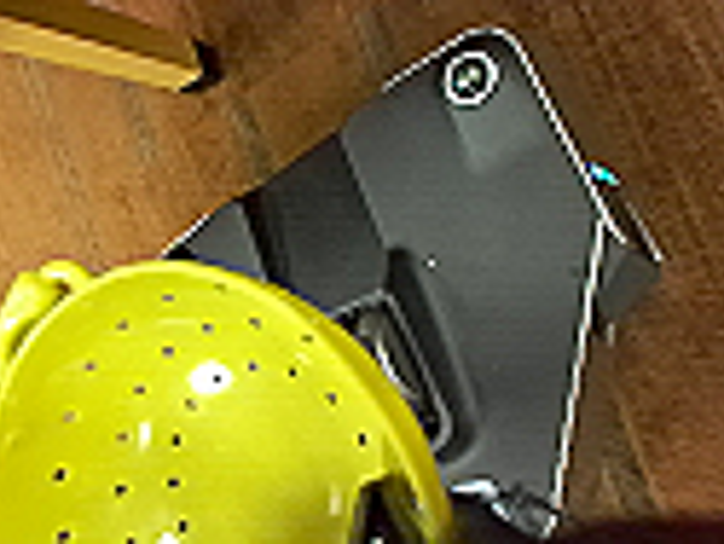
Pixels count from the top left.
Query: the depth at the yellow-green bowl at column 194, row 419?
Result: 0.155m
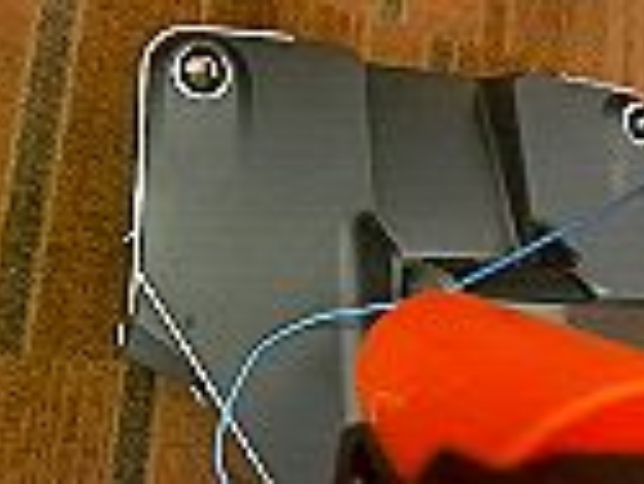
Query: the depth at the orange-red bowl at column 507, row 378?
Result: 0.122m
